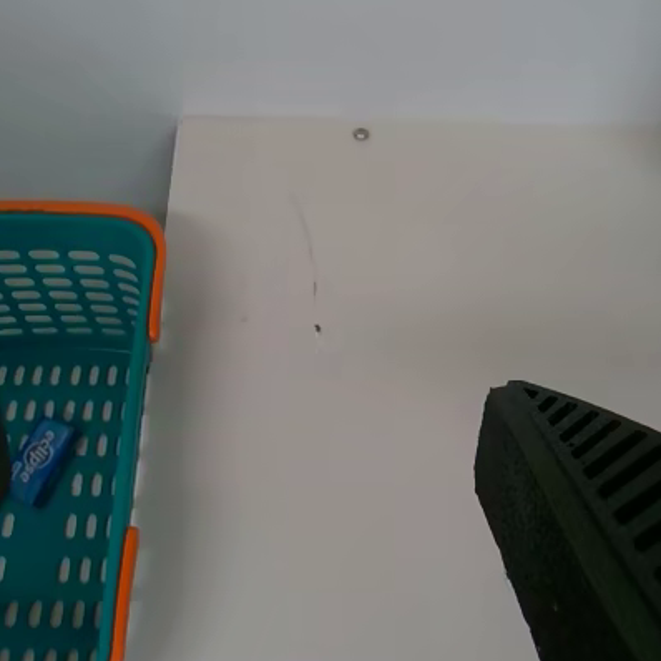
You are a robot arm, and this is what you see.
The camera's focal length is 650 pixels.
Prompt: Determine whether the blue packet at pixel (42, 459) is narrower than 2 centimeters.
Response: No

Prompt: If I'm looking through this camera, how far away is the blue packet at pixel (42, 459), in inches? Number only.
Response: 22.7

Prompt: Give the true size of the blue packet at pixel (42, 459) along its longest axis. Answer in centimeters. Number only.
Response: 7.6

